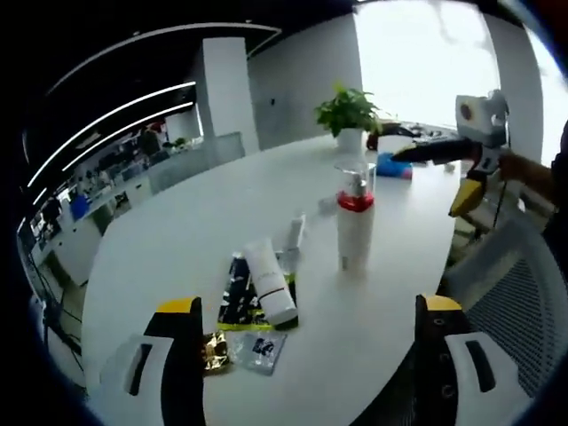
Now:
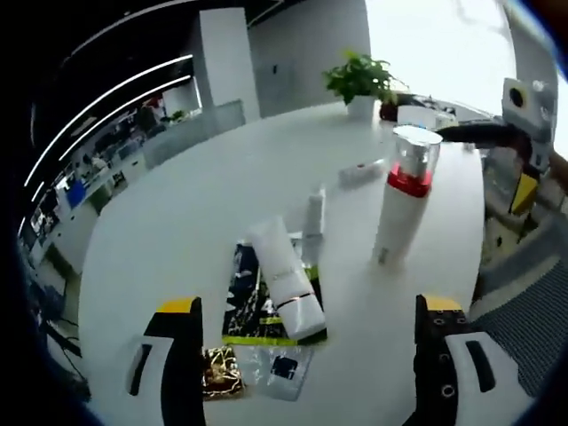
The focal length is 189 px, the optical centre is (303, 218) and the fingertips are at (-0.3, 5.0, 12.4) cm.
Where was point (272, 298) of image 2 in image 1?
[257, 294]
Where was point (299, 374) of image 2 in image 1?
[275, 351]
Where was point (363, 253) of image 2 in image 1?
[332, 262]
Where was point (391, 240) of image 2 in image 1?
[348, 249]
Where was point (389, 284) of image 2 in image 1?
[352, 284]
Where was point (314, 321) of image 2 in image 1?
[285, 308]
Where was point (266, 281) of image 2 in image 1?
[254, 283]
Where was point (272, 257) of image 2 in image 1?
[259, 264]
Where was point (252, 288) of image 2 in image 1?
[243, 289]
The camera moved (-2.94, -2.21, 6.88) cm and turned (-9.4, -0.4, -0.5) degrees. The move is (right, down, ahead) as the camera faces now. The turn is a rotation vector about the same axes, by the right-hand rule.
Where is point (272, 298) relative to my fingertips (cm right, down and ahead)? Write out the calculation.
Same point in image 1: (257, 294)
Lens distortion: small
Corrected for the turn = (257, 294) rotated by (9.4, 0.4, 0.5) degrees = (260, 259)
Shift in y = 259 - 298 = -39 px
Pixels from centre = 259 - 218 = 41 px
Depth = (focal length * move down - pixels from centre * move ahead) / shift = (189 * (-2.21) - 41 * 6.88) / (-39) = (-417.69 - 282.08) / (-39) = -699.77 / (-39) = 17.9 cm
Right of the camera ~ -3.1 cm
Down from the camera ~ 8.2 cm
From the fingertips = (right, down, depth) - fingertips = (-3.1, 8.2, 17.9) - (-0.3, 5.0, 12.4) = (-2.8, 3.2, 5.5) cm
Between the fingers? no
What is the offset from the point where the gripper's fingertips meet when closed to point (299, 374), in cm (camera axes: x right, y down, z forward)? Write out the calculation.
Same point in image 1: (275, 351)
Lens distortion: too large to triangulate
Depth by eye ~ 13.5 cm
Right of the camera ~ -0.4 cm
Down from the camera ~ 15.0 cm
From the fingertips = (right, down, depth) - fingertips = (-0.4, 15.0, 13.5) - (-0.3, 5.0, 12.4) = (-0.1, 10.0, 1.1) cm
Between the fingers? no
